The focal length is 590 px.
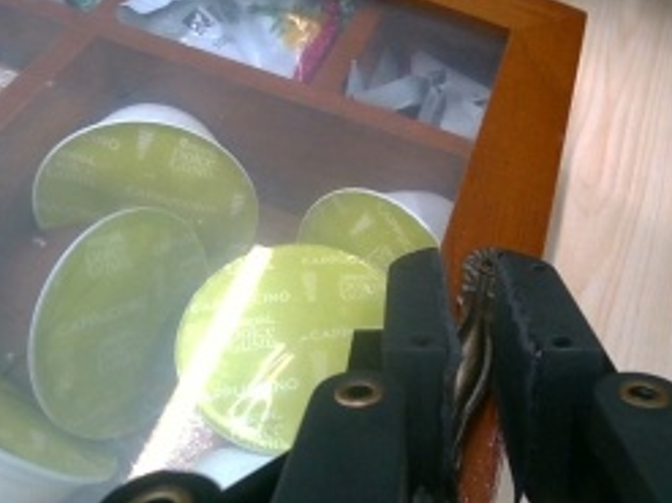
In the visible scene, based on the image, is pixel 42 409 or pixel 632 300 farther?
pixel 632 300

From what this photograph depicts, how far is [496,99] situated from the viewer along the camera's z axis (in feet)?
0.535

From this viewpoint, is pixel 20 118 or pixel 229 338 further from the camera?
pixel 20 118

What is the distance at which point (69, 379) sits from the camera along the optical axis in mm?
99

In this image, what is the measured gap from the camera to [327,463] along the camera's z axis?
0.062 meters

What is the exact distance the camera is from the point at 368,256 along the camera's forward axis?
0.128m

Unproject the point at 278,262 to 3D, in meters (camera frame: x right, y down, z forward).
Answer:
(-0.011, 0.002, 0.124)

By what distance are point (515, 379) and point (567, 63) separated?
125 mm

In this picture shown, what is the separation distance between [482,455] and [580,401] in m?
0.023

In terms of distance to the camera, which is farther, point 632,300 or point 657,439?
point 632,300

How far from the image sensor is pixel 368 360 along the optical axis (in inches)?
3.42

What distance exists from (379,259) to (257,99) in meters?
0.060

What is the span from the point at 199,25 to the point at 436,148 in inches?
3.10

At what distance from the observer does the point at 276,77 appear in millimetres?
167

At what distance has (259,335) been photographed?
11.0 cm

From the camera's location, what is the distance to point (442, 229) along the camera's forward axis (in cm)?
13.1

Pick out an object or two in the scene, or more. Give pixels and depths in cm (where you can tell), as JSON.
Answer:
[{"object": "small ridged metal knob", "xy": [466, 346]}, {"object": "wooden box", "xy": [542, 115], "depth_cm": 15.9}]

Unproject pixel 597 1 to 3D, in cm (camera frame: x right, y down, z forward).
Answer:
(13.9, -13.4, 30.2)
